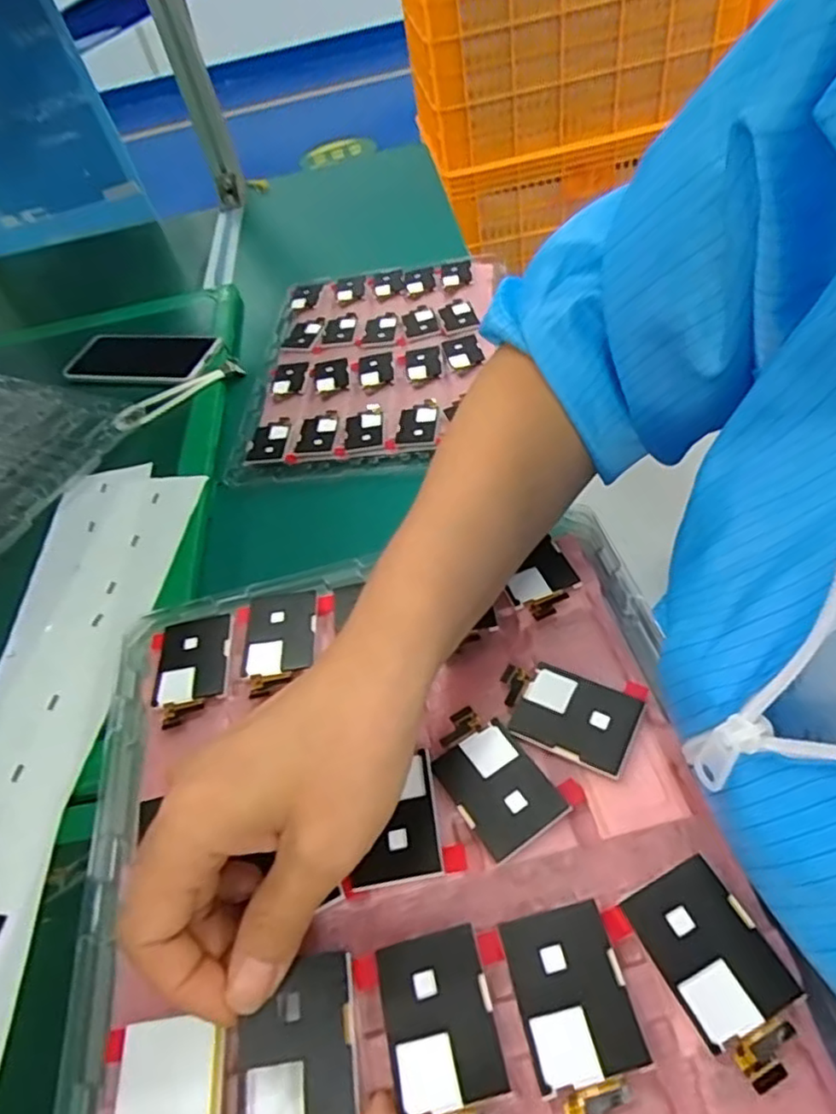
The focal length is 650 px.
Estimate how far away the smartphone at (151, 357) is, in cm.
68.2
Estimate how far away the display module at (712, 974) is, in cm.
20.6
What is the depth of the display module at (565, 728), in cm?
27.0
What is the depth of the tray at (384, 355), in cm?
63.7
